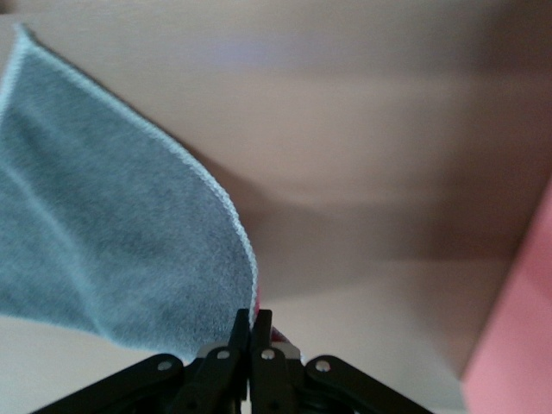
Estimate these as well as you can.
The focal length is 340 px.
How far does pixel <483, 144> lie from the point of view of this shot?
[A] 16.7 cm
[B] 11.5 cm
A
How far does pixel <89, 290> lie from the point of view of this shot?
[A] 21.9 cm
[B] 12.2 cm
A
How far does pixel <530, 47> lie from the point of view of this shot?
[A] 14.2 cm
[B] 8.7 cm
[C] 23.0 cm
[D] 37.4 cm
A
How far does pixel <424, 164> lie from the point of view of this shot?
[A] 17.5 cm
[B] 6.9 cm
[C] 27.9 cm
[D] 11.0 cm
A
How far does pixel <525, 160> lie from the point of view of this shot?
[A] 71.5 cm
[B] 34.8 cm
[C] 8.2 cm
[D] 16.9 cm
D
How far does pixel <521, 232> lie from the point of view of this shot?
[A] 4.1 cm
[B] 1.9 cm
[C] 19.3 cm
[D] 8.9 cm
C
